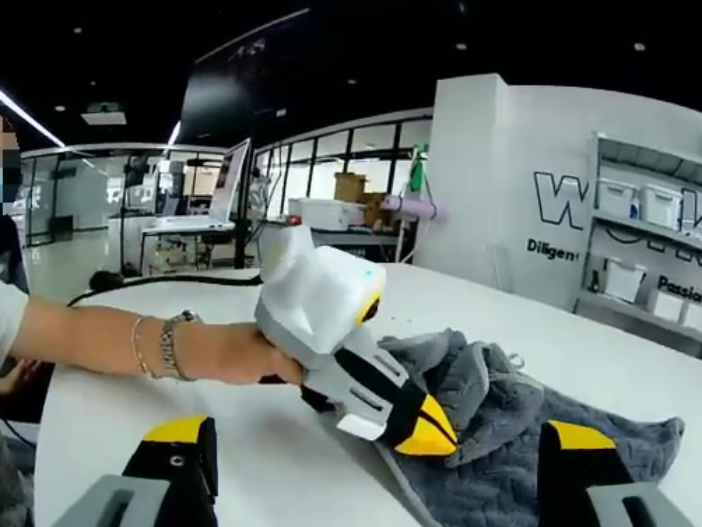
From where this photo was taken, how far away is the spot at pixel x=259, y=443, in mm? A rough figure will do.
Around 204 millimetres
Is the spot at pixel x=585, y=274 further away from the camera than the spot at pixel x=470, y=266? (Y/N)
N
How much more distant than the spot at pixel x=347, y=295 is the spot at pixel x=263, y=432, in mm? A rough figure will do.
Around 41 millimetres
